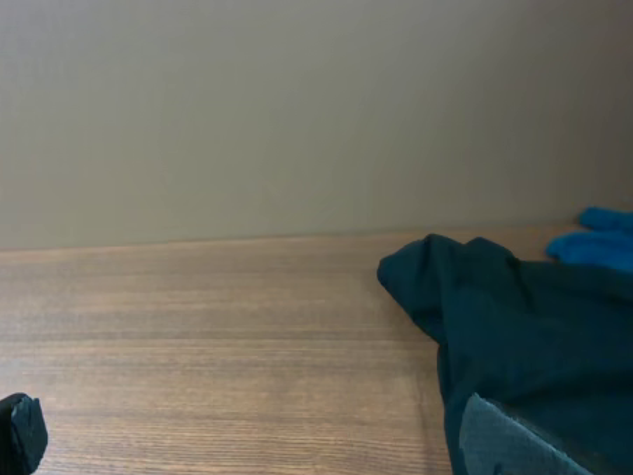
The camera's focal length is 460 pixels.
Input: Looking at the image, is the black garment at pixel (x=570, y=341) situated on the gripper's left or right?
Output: right
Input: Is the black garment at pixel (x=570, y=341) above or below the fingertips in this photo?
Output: above
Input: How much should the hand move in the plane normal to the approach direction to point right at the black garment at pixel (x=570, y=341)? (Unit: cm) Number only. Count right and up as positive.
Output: [23.5, -13.0]
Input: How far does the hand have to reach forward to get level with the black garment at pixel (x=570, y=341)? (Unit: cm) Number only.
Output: 20.8
